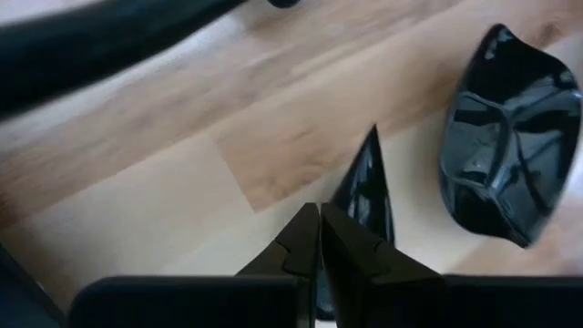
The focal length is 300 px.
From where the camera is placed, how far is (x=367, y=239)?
0.075 metres

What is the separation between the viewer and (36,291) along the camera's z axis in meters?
0.111

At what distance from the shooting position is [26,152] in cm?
10.8

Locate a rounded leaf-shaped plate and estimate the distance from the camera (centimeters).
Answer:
(506,137), 14.4 centimeters

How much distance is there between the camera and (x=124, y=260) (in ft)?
0.406

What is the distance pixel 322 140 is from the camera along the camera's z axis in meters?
0.139

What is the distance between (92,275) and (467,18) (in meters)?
0.212

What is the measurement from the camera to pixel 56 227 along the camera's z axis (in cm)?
11.5

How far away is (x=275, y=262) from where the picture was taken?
0.207 feet

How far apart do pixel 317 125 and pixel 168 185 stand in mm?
70

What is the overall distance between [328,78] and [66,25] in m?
0.101

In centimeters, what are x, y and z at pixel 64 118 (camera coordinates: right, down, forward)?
(-8.6, -1.8, 11.0)

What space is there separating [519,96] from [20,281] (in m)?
0.221

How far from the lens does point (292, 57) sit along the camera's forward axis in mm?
129

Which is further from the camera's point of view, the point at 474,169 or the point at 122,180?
the point at 474,169

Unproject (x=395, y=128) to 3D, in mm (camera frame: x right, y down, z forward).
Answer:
(51, -20, 148)

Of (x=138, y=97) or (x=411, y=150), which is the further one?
(x=411, y=150)
